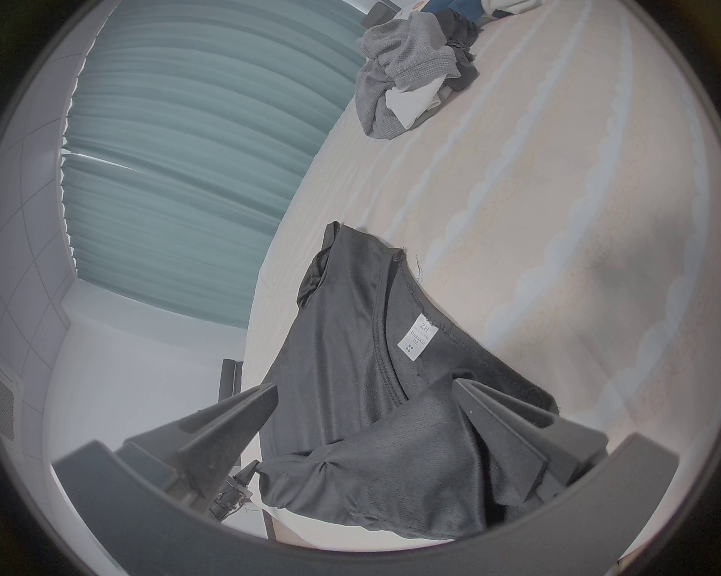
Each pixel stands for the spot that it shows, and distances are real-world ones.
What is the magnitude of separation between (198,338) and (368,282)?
262.6 cm

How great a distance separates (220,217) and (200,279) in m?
0.775

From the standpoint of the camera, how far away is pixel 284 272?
1.993ft

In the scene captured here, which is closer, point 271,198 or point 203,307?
point 271,198

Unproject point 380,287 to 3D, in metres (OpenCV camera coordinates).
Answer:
(0.021, -0.001, 0.192)

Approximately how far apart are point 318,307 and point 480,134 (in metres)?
0.304

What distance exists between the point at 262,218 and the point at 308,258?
136.3 centimetres

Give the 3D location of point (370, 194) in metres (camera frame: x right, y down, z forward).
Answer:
(0.016, -0.143, 0.281)

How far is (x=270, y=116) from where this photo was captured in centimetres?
98.4

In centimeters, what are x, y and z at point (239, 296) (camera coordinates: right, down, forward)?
(-136.9, 9.5, 198.6)

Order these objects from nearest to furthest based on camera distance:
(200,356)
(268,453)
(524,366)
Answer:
1. (524,366)
2. (268,453)
3. (200,356)

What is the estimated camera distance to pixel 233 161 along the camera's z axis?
1103 millimetres

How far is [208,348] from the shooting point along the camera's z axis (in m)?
1.894

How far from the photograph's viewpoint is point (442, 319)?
0.134 m

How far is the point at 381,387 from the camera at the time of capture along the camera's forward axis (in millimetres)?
159

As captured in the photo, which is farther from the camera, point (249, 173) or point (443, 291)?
point (249, 173)

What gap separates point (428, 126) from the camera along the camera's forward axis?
0.688 feet

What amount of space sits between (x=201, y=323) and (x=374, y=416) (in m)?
2.743

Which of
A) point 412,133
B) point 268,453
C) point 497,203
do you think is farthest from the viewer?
point 268,453

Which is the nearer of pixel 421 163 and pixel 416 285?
pixel 416 285

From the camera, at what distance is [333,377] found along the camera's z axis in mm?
225

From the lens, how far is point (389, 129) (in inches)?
10.20

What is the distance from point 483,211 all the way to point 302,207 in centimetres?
71.0
